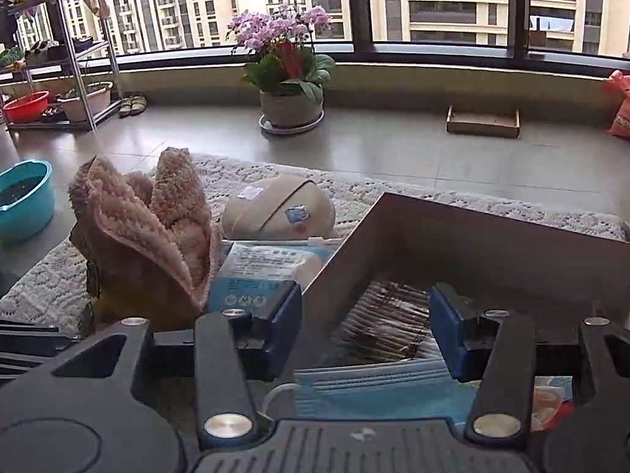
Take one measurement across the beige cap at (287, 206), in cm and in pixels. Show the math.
True size ≈ 9.4 cm
Endpoints: (224, 209), (333, 205)
Size in the image = √((333 − 224)² + (209 − 205)²) = 109 px
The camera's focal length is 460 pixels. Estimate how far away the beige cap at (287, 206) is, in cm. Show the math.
Distance = focal length × true size ÷ size in the image = 460 × 9.4 ÷ 109 = 39.7 cm
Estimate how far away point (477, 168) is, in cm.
152.9
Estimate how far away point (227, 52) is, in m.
2.103
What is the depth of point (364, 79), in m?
1.979
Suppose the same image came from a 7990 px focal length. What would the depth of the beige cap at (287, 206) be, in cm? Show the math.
Distance = focal length × true size ÷ size in the image = 7990 × 9.4 ÷ 109 = 689.0 cm
